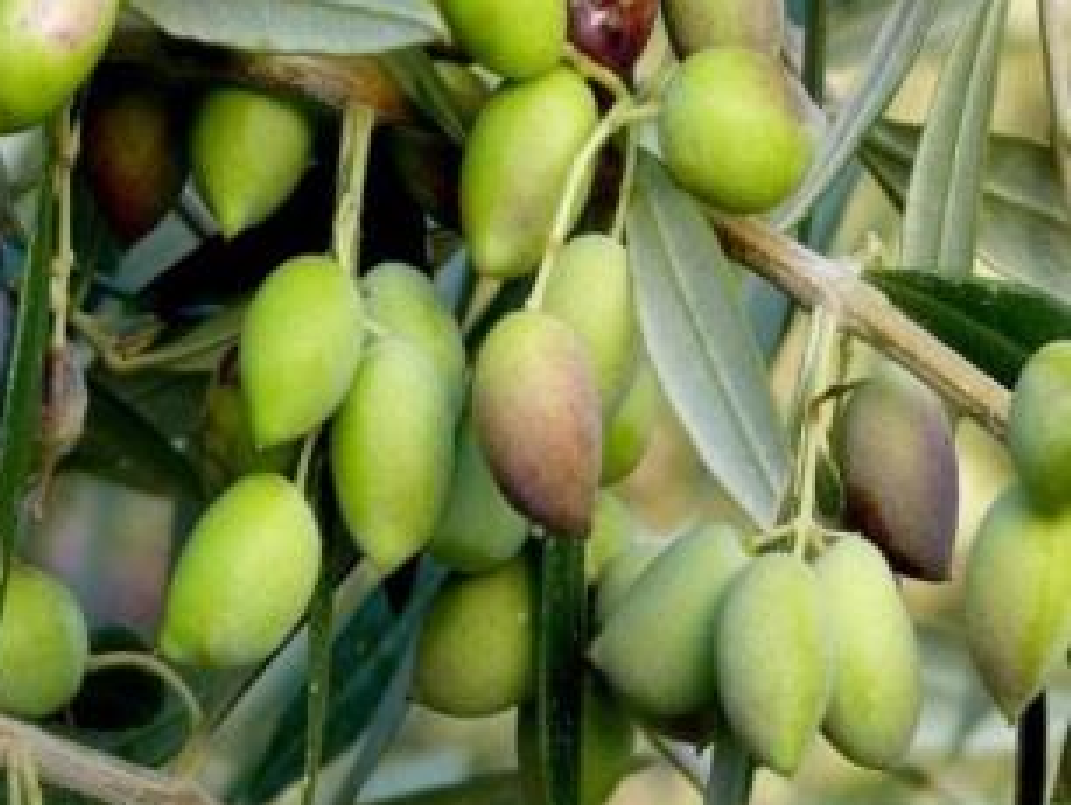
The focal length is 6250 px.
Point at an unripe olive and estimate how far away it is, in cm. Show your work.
Pixel: (869, 656)
Opposite edges: (855, 537), (883, 768)
Span in the image = √((883 − 855)² + (768 − 537)²) = 233 px
True span ≈ 2.3 cm
Depth = focal length × true span ÷ span in the image = 6250 × 2.3 ÷ 233 = 61.7 cm
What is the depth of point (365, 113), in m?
0.655
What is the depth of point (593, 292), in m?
0.629
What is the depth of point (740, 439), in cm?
64.5
